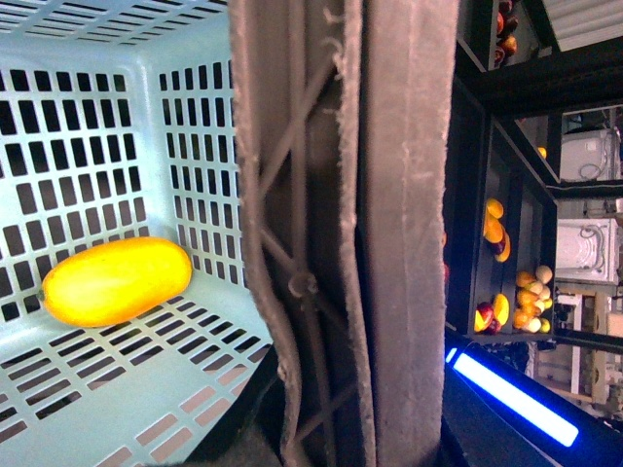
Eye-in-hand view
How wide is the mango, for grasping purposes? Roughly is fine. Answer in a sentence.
It measures about 6 centimetres.
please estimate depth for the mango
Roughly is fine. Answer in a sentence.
Its depth is about 28 centimetres.
